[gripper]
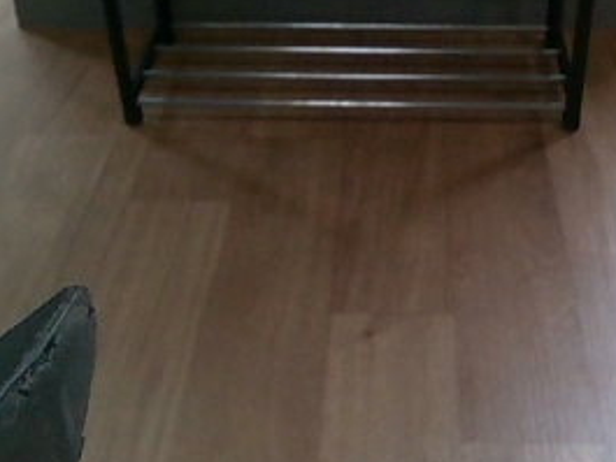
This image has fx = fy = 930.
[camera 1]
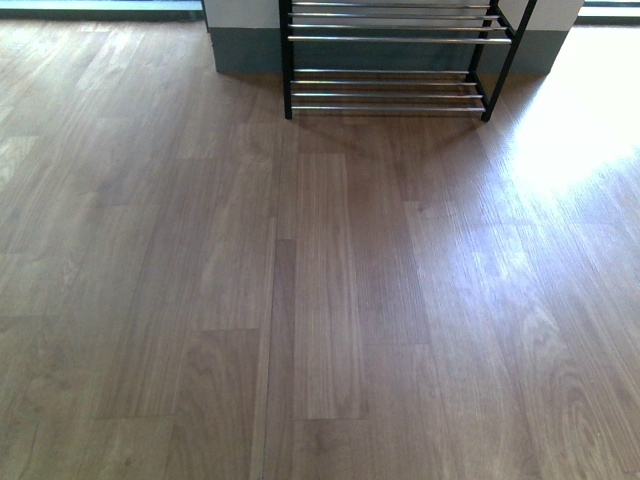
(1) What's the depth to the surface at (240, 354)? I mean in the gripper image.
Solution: Around 787 mm.
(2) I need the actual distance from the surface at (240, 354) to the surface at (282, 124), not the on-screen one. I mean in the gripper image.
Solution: Around 331 mm.
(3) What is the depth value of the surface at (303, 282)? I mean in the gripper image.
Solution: Around 845 mm.
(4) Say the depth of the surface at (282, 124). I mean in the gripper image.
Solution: Around 1035 mm.
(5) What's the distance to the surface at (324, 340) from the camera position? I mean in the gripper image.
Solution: Around 793 mm.
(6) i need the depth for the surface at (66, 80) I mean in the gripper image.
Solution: Around 1136 mm.
